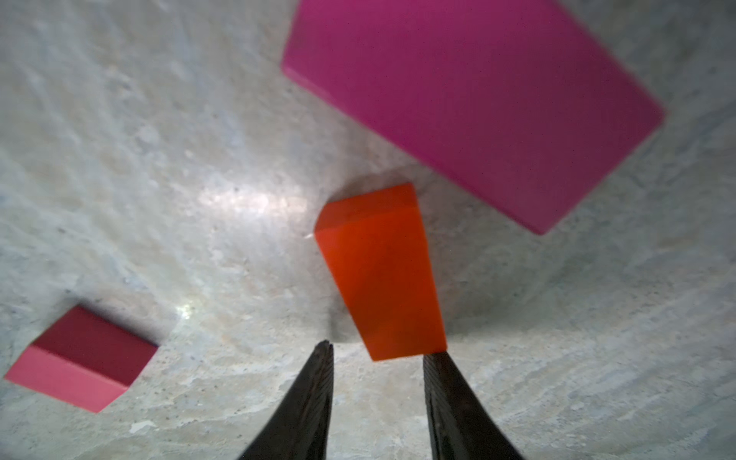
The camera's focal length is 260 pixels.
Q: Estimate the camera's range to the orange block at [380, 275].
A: around 0.067 meters
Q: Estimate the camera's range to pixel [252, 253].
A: around 0.080 meters
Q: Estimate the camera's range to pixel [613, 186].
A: around 0.072 meters
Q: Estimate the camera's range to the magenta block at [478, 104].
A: around 0.050 meters
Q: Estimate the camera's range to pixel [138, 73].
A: around 0.056 meters
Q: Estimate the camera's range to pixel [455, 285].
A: around 0.088 meters
